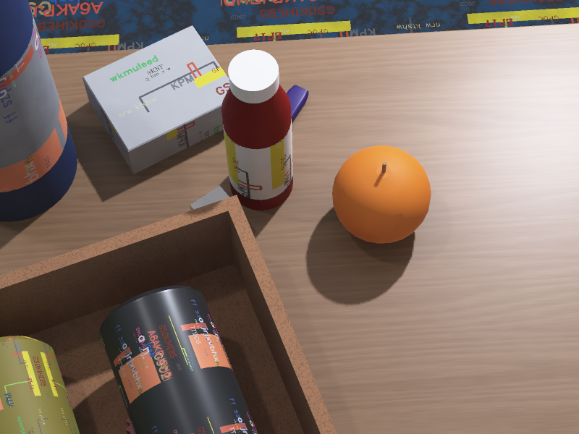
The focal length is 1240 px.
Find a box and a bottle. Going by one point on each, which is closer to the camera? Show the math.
Box: at (160, 98), depth ~ 85.0 cm
Bottle: at (258, 132), depth ~ 75.8 cm
Compare the depths: 75.8 < 85.0
Answer: bottle
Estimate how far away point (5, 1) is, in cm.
67.5
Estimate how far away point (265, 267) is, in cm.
73.8
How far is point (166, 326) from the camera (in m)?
0.711
